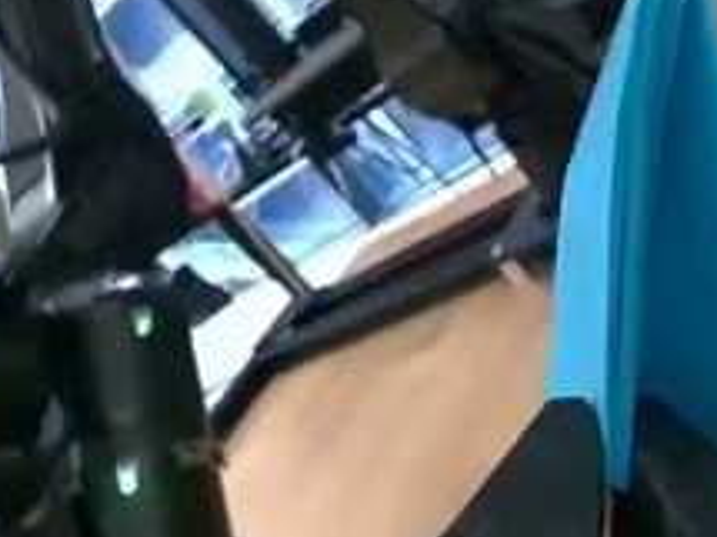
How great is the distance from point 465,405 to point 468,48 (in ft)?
0.63

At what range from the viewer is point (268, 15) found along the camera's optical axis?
1.25m

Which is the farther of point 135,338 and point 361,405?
point 361,405

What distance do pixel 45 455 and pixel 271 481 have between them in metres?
0.30

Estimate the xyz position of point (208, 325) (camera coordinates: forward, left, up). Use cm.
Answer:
(48.2, 6.4, -2.5)

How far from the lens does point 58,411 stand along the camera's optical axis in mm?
435

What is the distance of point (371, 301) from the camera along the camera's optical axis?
81.0 cm

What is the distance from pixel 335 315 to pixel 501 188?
0.544 feet

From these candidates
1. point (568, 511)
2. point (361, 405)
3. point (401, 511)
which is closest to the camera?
point (568, 511)

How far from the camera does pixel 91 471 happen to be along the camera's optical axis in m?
0.43

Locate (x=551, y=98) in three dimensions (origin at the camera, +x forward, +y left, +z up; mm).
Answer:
(586, -107, 93)

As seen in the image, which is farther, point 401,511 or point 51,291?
point 401,511

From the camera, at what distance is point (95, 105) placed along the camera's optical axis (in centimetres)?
45.8

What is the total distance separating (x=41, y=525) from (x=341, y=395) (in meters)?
0.34

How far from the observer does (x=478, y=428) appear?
21.94 inches

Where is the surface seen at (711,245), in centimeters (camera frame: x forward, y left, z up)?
(11.0, -3.7, 0.2)

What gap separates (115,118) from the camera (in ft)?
1.50

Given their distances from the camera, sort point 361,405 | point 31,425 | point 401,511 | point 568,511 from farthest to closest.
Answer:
point 361,405 → point 401,511 → point 31,425 → point 568,511

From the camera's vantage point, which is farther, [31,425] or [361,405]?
[361,405]

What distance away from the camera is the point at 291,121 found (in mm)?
1226

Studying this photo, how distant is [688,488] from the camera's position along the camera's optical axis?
0.08 m

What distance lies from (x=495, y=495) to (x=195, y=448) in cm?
36.7

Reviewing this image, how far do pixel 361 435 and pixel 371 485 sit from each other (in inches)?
2.84
